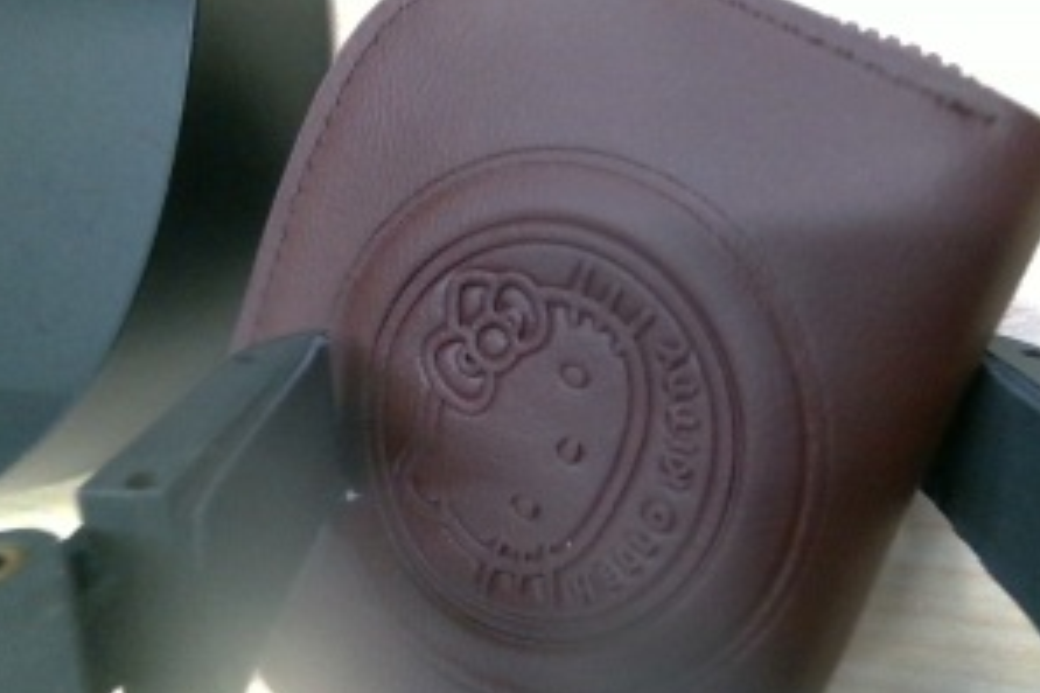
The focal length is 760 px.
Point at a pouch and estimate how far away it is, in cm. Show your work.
Location: (593, 253)
Endpoints: (267, 228), (890, 524)
Span in pixels = √((890 − 267)² + (524 − 228)²) = 690 px
True span ≈ 8.3 cm
Distance = focal length × true span ÷ span in pixels = 760 × 8.3 ÷ 690 = 9.1 cm
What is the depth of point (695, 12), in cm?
8.2
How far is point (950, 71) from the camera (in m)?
0.08
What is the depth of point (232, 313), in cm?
11.6
